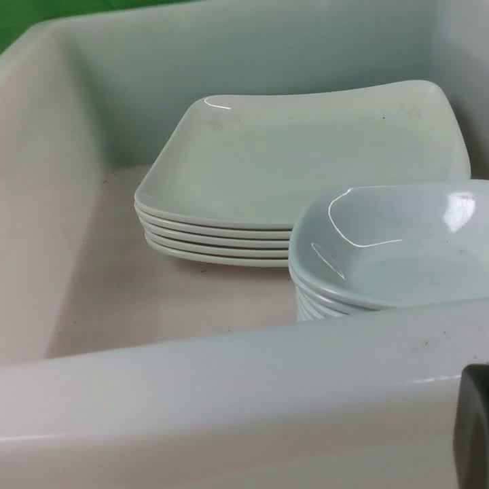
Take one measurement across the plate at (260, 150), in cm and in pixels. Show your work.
Actual size ≈ 23.4 cm
Opposite edges: (149, 170), (465, 145)
Size in the image = √((465 − 149)² + (170 − 145)²) = 317 px
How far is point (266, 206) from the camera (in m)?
0.438
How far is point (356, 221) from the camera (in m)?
0.335
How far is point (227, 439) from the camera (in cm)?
14.0
